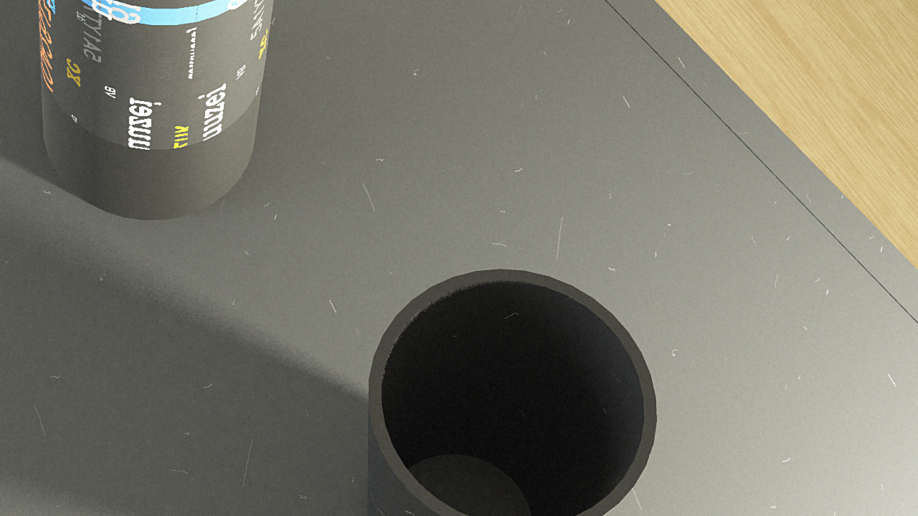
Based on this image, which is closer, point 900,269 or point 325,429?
point 325,429

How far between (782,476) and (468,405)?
0.097m

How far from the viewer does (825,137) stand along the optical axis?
6.290ft

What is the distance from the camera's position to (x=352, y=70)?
62.4 cm

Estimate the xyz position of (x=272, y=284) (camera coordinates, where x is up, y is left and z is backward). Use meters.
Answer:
(-0.007, 0.052, -0.588)

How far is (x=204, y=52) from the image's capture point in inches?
20.47

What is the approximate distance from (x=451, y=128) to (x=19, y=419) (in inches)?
5.99

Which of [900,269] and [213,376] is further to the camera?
[900,269]

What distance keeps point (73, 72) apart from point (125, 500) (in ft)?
0.369

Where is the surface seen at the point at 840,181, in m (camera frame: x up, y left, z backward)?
(0.068, -0.342, -1.898)

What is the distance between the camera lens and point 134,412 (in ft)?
1.853

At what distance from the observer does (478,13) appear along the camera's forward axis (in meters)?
0.640

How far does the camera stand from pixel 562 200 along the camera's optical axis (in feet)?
2.017

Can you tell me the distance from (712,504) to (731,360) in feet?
0.147

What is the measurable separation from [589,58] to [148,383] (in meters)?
0.170

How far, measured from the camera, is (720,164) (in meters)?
0.629

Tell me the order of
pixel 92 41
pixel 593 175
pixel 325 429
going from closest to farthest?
pixel 92 41, pixel 325 429, pixel 593 175

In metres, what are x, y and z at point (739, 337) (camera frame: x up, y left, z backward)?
(-0.023, -0.080, -0.603)

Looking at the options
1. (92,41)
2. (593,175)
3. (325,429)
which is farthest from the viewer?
(593,175)

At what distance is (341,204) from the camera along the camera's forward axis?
603 millimetres

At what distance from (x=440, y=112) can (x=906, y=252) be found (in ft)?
4.317

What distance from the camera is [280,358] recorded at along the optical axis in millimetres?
578
